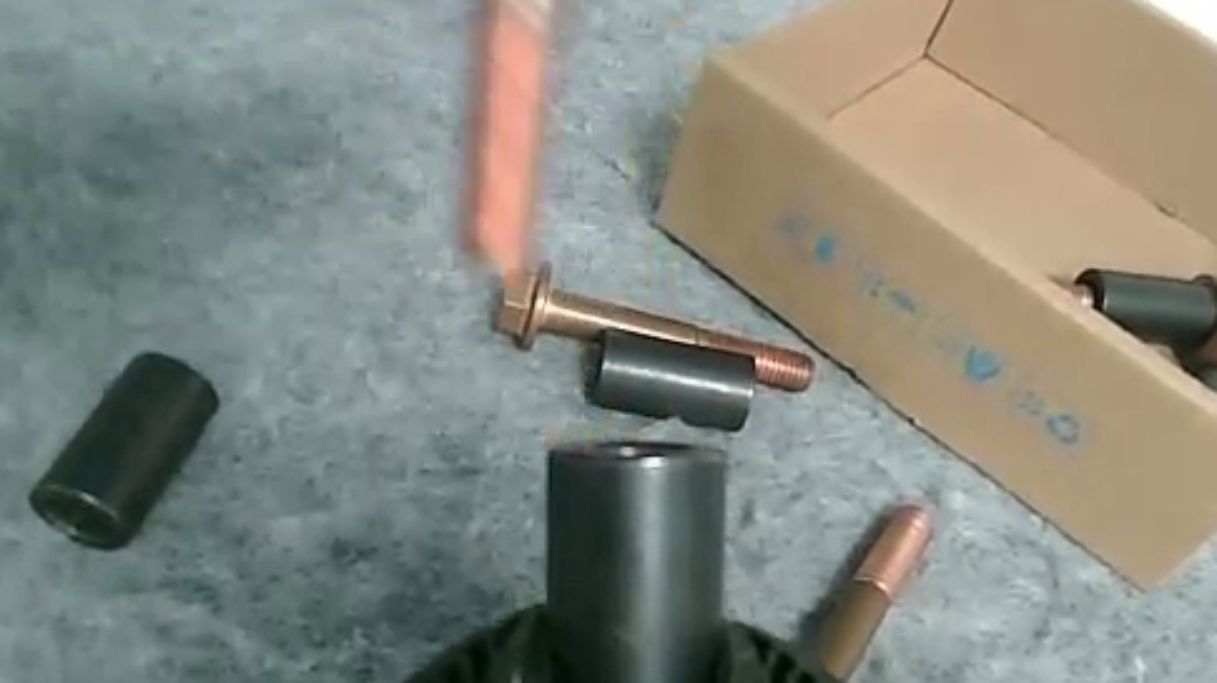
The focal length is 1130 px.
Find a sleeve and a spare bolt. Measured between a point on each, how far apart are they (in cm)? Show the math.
Sleeve: pixel (633, 541), depth ~ 11.1 cm
Spare bolt: pixel (616, 320), depth ~ 25.6 cm
Offset in the image plane ~ 3.8 cm
Depth offset = 25.6 - 11.1 = 14.5 cm
Total distance = sqrt(offset in the image plane**2 + depth offset**2) = sqrt(3.8**2 + 14.5**2) = 15.0 cm
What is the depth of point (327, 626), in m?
0.203
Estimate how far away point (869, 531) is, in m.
0.248
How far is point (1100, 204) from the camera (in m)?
0.348
